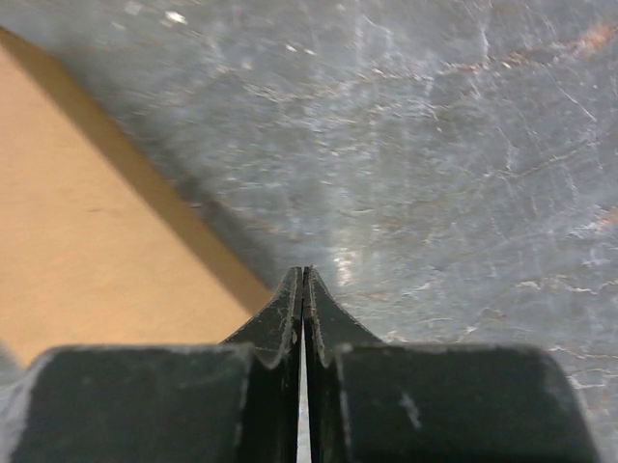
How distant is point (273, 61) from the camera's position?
205 millimetres

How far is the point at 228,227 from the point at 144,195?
56mm

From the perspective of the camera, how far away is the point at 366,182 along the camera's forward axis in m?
0.21

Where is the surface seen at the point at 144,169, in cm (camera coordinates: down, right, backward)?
(-3.2, -8.4, -19.3)

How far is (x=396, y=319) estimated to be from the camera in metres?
0.22

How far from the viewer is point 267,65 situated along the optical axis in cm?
20.5

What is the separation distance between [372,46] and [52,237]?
183mm

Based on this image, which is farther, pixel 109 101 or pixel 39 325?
pixel 109 101

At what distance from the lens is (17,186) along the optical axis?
0.518ft

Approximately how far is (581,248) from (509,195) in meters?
0.05

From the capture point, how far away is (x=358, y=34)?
204mm

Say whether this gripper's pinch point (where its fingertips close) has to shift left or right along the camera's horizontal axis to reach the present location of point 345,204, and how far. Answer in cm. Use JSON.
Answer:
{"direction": "right", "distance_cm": 2.4}

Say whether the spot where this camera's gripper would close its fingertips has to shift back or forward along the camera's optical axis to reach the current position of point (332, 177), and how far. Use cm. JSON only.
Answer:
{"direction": "forward", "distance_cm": 6.2}

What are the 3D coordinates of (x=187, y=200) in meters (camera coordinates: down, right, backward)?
(-0.018, -0.067, -0.211)

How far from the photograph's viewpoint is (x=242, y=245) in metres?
0.21

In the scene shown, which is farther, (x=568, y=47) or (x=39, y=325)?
(x=568, y=47)

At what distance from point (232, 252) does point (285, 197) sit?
0.04 m

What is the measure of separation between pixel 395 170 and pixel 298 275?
103 mm

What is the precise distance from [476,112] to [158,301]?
191 millimetres

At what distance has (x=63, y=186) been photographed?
15.8 centimetres

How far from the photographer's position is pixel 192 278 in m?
0.16

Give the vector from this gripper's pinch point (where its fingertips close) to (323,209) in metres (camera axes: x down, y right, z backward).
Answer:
(-0.031, 0.011, -0.063)

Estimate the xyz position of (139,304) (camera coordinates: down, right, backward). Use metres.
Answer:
(0.031, -0.072, -0.162)

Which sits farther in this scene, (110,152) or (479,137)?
(479,137)

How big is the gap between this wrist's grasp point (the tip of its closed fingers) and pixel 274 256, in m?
0.07
